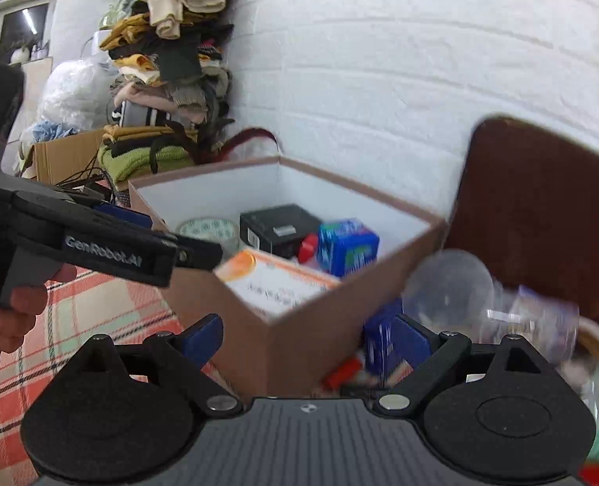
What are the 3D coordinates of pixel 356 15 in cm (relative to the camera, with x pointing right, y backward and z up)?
(7.4, -30.8, 31.3)

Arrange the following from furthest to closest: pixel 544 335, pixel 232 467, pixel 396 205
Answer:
pixel 396 205
pixel 544 335
pixel 232 467

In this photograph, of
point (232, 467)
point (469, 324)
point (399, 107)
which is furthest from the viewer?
point (399, 107)

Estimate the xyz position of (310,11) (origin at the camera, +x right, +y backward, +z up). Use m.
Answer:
(0.014, -0.356, 0.365)

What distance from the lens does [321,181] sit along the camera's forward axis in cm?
44.1

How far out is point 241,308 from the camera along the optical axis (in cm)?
16.5

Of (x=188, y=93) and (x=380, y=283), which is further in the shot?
(x=188, y=93)

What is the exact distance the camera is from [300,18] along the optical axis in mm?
375

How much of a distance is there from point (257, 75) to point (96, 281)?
44.7 centimetres

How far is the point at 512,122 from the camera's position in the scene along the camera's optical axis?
0.706 ft

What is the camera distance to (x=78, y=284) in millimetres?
322

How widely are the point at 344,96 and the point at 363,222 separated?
0.181 metres

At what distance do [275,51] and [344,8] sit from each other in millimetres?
162

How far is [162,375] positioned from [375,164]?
36.3cm

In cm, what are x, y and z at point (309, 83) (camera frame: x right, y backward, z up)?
(1.3, -40.9, 24.9)

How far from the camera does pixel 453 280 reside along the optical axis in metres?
0.226

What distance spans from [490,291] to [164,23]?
610 millimetres

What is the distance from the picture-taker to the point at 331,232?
328 mm

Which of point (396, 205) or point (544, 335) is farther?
point (396, 205)

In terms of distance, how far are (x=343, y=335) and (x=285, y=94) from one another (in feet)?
1.312

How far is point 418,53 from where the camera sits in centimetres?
27.3

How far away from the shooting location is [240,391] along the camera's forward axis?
0.224 meters

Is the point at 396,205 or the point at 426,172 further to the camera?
the point at 396,205
